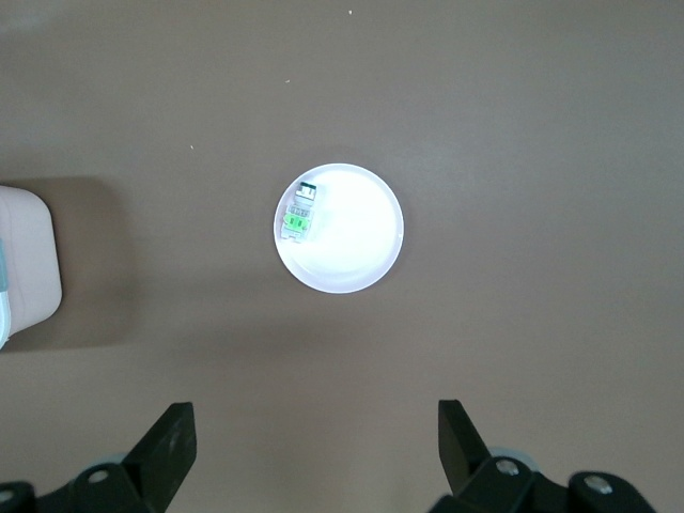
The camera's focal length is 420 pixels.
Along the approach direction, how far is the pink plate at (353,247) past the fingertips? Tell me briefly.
The approach-axis offset between the TCP and the pink plate at (353,247) is 448 mm.

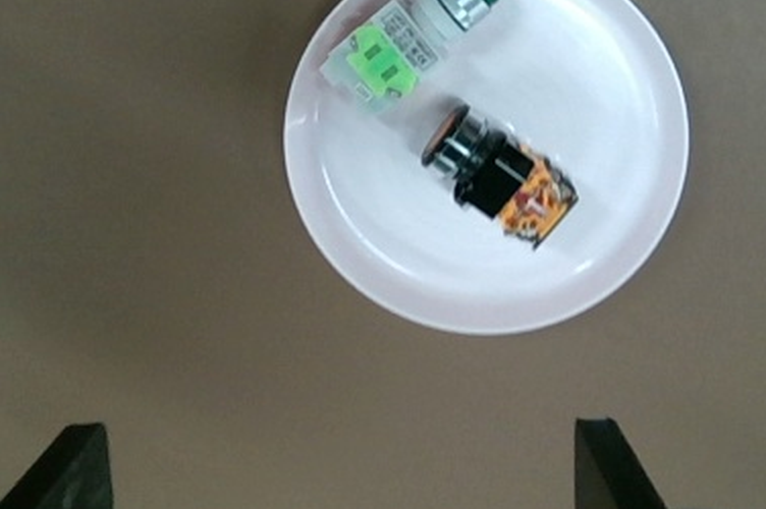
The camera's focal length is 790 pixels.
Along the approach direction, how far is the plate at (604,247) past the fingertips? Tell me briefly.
The approach-axis offset between the TCP and the plate at (604,247) is 214 mm.

